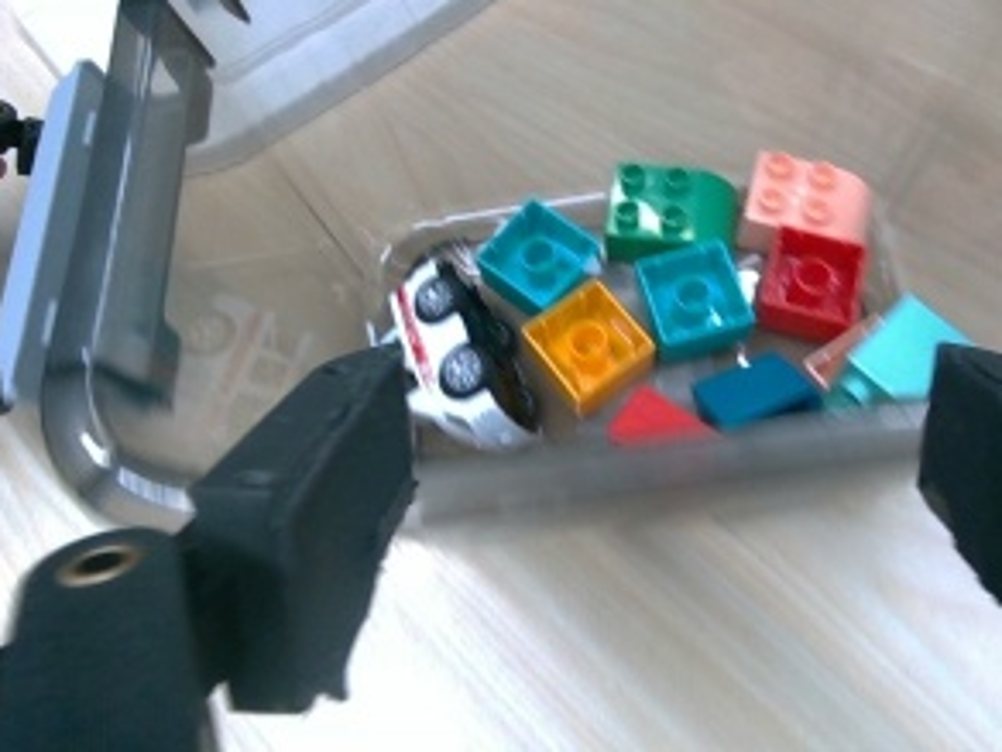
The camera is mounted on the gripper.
(1) Vertical direction only, in the image: which way is the orange brick at [588, 345] from the green brick at [667, 207], up or down?
A) down
B) up
Solution: A
(2) Choose right or left: which side of the small white toy car is the red brick at [811, 283] on in the image?
A) left
B) right
Solution: B
(3) right or left: where does the red brick at [811, 283] have to go to get to the orange brick at [588, 345]?
A) left
B) right
Solution: A
(4) From the viewpoint of the camera, is the green brick at [667, 207] to the right or left of the small white toy car?
A) right
B) left
Solution: A
